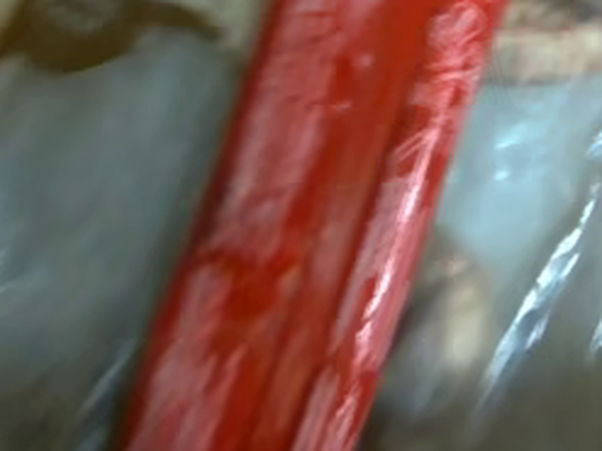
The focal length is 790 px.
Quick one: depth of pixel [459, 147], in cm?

10.5

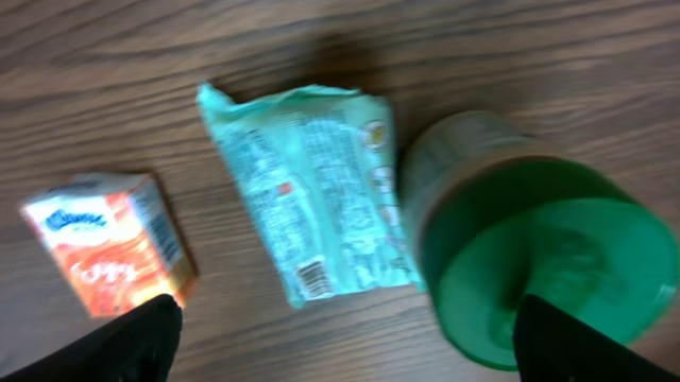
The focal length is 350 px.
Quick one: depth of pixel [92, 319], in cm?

22.5

